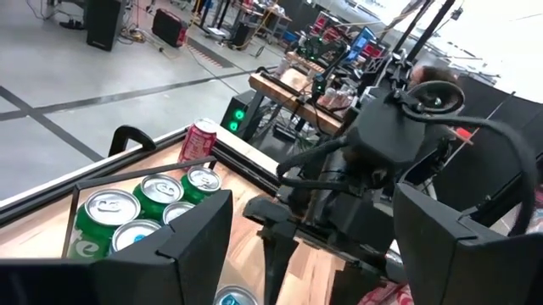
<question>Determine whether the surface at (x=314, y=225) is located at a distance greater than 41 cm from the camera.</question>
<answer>No</answer>
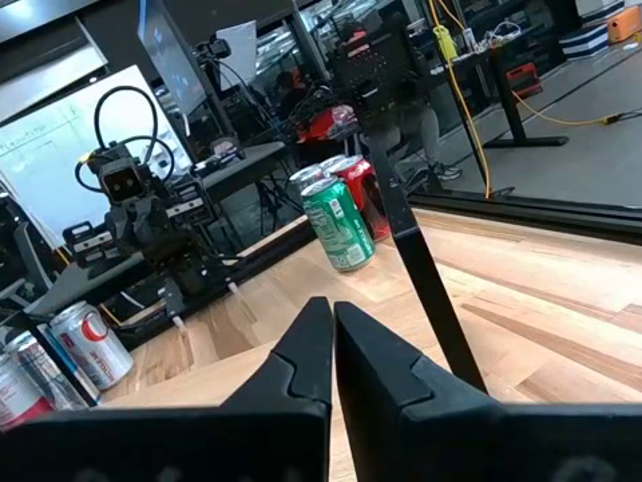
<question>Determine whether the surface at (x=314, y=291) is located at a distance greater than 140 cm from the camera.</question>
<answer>No</answer>
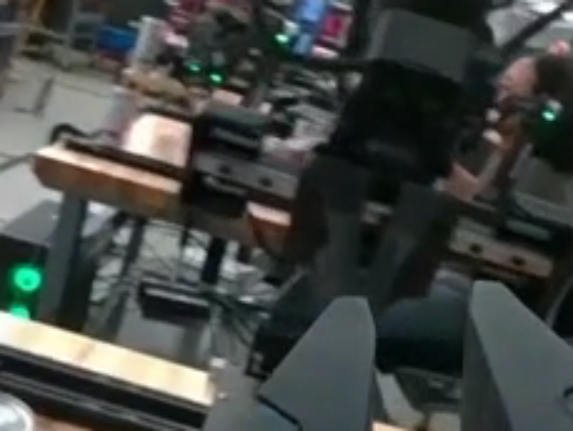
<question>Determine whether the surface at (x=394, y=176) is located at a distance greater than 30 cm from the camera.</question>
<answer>Yes</answer>
